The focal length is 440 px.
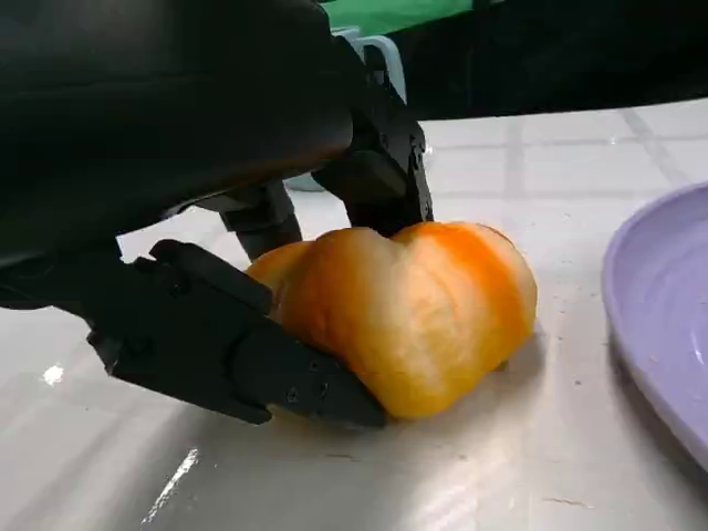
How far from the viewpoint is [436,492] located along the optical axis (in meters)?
0.116

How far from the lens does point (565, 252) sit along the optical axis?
0.202 meters

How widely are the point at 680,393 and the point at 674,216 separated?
0.247 ft

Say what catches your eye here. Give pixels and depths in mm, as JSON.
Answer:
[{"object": "roll", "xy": [415, 311], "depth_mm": 111}]

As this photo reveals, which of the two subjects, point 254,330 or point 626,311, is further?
point 626,311

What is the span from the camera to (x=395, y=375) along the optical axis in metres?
0.110

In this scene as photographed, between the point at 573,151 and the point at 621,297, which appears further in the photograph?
the point at 573,151

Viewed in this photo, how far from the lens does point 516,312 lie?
0.129 meters

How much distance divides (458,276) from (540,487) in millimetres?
60

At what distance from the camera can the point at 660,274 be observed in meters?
0.155

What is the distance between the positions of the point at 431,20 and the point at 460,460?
0.583 metres

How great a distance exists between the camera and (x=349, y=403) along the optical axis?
0.363ft

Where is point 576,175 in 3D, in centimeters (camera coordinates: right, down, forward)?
(13.7, -5.8, 27.3)

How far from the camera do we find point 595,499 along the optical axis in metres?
0.108

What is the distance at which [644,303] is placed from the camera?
145 millimetres

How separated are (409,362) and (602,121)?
0.343 metres

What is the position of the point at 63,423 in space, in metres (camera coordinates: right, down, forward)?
(-0.108, 0.057, 0.157)

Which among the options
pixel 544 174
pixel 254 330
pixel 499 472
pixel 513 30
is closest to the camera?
pixel 254 330
